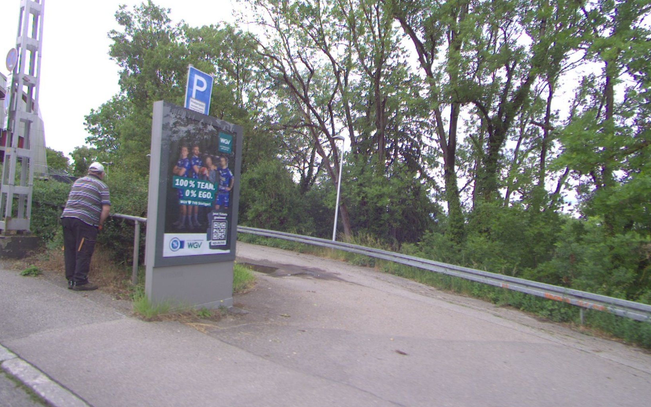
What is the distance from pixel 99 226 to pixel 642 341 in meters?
9.00

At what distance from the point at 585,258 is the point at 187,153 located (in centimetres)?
917

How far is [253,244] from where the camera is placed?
2020 centimetres

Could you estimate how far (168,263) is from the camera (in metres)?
4.65

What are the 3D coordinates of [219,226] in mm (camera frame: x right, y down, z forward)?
(-1468, 305, 5405)

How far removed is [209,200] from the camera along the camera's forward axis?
206 inches

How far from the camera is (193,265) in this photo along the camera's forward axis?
4.98 m

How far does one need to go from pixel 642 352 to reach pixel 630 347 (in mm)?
344

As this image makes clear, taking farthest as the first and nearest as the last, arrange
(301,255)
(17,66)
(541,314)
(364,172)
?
(364,172)
(301,255)
(541,314)
(17,66)

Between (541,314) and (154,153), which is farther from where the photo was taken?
(154,153)

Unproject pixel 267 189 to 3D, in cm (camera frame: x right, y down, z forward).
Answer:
(-328, -73, 2210)

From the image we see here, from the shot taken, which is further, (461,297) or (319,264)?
(319,264)

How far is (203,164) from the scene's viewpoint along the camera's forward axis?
16.8ft

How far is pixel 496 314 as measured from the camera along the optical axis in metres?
8.26

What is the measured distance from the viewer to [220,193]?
5411 mm

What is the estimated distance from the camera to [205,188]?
5134 mm

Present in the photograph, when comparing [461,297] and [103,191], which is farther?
[461,297]

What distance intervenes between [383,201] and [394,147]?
22.7 m

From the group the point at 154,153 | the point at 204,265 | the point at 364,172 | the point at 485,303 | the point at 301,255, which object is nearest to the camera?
the point at 204,265

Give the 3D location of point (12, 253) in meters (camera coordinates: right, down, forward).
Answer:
(-5.03, 0.77, 6.26)

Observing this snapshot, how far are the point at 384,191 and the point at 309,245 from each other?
6.57 m

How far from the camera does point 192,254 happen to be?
16.3ft

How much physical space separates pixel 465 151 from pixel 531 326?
68.5 feet
